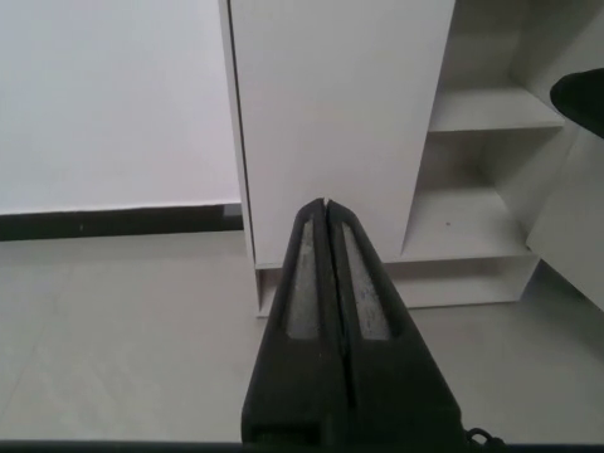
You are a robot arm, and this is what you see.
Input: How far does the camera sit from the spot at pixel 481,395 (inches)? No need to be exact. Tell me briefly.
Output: The camera is 23 inches from the spot at pixel 481,395.
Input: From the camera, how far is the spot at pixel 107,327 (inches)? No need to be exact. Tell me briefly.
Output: The spot at pixel 107,327 sits about 25 inches away.
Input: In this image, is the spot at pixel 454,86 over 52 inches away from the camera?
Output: no
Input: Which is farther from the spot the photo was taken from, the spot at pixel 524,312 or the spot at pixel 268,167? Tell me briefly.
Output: The spot at pixel 524,312 is the more distant one.
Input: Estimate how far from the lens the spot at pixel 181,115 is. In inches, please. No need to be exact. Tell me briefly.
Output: About 26 inches.
